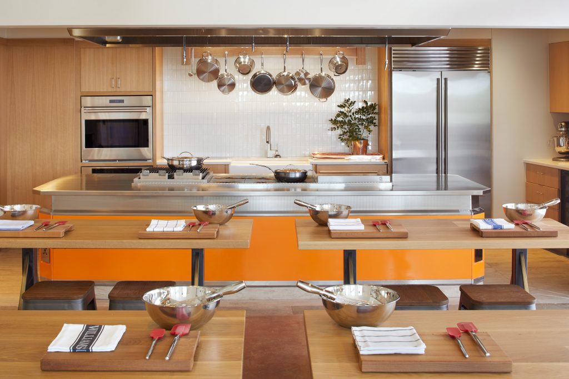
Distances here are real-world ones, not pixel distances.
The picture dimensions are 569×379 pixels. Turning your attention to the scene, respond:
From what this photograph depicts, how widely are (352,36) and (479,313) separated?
2.85m

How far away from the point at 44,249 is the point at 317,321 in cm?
337

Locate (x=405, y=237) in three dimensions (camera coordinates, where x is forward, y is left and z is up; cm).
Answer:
(307, -61, -24)

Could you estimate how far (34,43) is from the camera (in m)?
6.77

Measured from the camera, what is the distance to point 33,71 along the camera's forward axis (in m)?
6.81

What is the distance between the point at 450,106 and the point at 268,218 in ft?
10.9

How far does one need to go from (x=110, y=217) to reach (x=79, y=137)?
2.70 metres

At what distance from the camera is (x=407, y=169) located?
6902mm

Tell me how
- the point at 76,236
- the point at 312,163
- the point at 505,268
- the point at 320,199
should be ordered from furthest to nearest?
1. the point at 312,163
2. the point at 505,268
3. the point at 320,199
4. the point at 76,236

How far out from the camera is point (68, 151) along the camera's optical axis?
6.89 m

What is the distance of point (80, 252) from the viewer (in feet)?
15.0

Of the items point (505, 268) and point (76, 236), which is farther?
point (505, 268)

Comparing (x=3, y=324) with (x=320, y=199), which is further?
(x=320, y=199)

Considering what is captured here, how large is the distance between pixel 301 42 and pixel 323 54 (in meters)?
2.80

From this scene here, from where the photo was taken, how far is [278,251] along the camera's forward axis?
4582 mm

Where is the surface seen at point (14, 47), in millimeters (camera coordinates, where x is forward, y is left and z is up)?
(6805, 3006, 1585)

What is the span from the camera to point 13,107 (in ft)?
22.5

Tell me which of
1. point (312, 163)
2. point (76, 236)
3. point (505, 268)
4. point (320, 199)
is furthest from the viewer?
point (312, 163)

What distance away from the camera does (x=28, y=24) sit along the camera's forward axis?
13.6 feet

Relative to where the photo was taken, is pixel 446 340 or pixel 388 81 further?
pixel 388 81

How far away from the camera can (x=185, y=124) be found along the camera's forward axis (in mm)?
7453

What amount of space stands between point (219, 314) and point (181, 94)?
229 inches

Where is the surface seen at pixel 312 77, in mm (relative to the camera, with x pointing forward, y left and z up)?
(5191, -239, 950)
